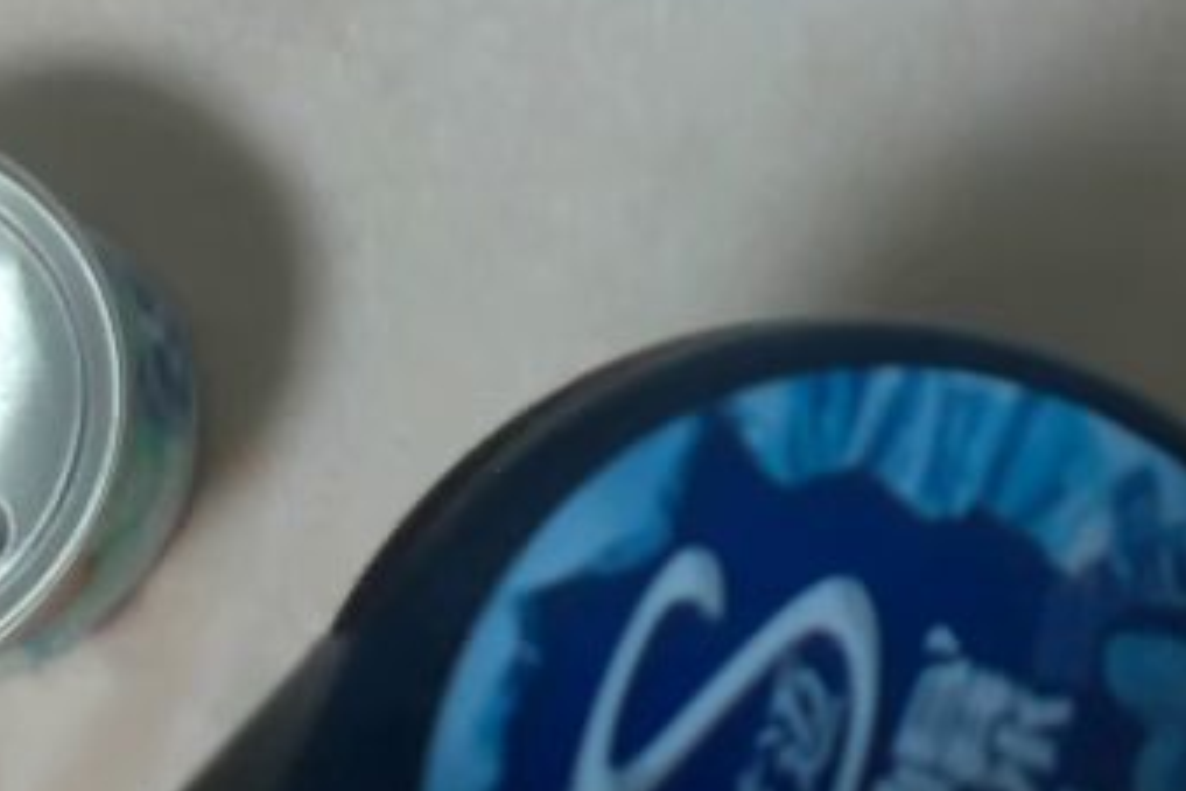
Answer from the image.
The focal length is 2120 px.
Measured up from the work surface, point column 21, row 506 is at 3.3 cm.
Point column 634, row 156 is 0.0 cm above the work surface.
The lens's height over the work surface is 27.1 cm.
